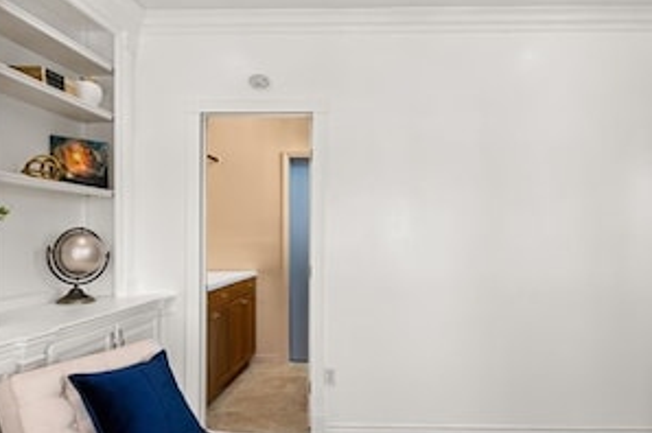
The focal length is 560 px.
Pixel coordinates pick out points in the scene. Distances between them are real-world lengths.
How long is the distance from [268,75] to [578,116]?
75.0 inches

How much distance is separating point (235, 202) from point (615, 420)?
378 cm

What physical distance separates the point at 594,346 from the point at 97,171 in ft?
10.1

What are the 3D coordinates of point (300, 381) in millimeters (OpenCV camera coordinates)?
(-190, 1414, 4738)

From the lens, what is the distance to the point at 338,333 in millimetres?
3422

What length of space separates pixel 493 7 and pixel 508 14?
10 centimetres

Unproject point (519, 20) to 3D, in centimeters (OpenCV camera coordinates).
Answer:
(117, -116, 331)

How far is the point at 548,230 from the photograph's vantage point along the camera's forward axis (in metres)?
3.28

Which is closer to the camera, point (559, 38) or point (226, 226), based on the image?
point (559, 38)

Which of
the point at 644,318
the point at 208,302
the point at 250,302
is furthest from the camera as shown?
the point at 250,302

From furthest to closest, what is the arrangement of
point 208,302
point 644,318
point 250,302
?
point 250,302
point 208,302
point 644,318

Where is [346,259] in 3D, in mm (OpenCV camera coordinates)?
(146, 270, 3443)

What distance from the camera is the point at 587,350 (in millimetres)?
3232

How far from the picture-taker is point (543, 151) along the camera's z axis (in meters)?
3.30

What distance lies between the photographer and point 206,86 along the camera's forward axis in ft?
11.8

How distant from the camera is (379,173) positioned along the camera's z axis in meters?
3.42

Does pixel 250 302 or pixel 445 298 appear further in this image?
pixel 250 302

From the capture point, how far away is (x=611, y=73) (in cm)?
326

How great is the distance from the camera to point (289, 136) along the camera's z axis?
5.48 m

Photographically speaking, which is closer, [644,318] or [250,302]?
[644,318]

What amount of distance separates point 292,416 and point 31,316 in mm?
1898

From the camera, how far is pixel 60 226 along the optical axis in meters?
3.21

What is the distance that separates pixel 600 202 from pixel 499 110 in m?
0.82
